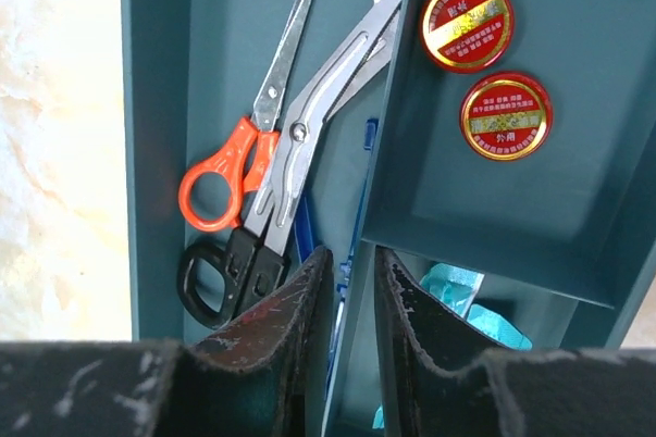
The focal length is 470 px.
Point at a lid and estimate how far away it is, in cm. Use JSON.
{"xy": [505, 105], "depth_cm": 13.3}
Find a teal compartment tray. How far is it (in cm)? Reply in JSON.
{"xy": [648, 3], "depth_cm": 12.3}
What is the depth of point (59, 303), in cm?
22.0
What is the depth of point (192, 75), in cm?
16.1
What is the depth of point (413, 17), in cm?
13.1
